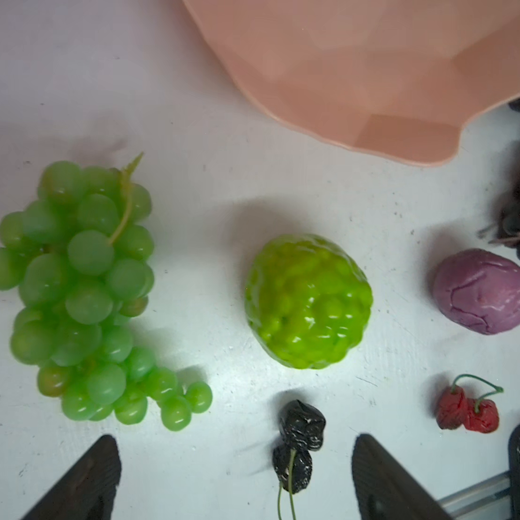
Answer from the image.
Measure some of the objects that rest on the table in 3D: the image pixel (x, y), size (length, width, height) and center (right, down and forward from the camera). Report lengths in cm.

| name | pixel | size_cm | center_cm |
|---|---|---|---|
| green bumpy fruit | [308, 303] | [6.5, 5.9, 6.9] | [1.9, 2.1, 19.1] |
| black shriveled cherry | [302, 426] | [3.1, 2.5, 2.3] | [2.7, 10.8, 22.2] |
| black shriveled cherry | [302, 471] | [2.5, 2.5, 2.2] | [2.2, 13.6, 22.2] |

